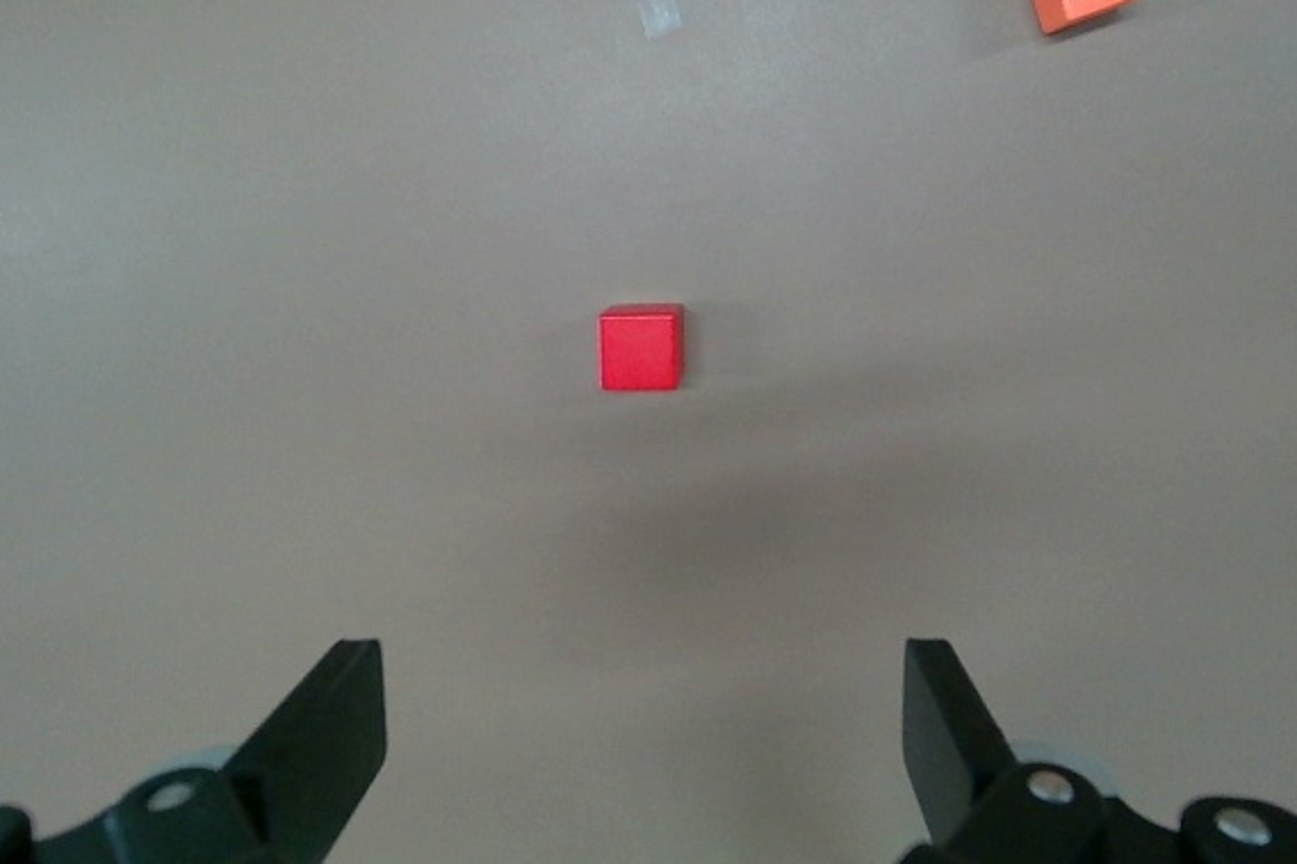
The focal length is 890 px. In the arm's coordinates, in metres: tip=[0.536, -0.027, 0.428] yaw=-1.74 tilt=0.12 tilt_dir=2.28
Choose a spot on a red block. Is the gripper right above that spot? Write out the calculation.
Red block: at (639, 347)
Where the gripper would land: (737, 301)
Error right in the picture ≈ -0.059 m
Error up in the picture ≈ -0.019 m
Picture right, in the arm's axes = (cos(yaw), sin(yaw)) = (cos(-1.74), sin(-1.74)) = (-0.168, -0.986)
Picture up, in the arm's axes = (-sin(yaw), cos(yaw)) = (0.986, -0.168)
Move = error right * picture right + error up * picture up = -0.059 * (-0.168, -0.986) + (-0.019) * (0.986, -0.168) = (-0.009, 0.061) m
Target = tip + move = (0.536, -0.027) + (-0.009, 0.061) = (0.527, 0.034) m
Distance to move = sqrt((-0.009)^2 + 0.061^2) = 0.062 m
Lined up (within 0.02 m)? 0.062 >= 0.02, so no
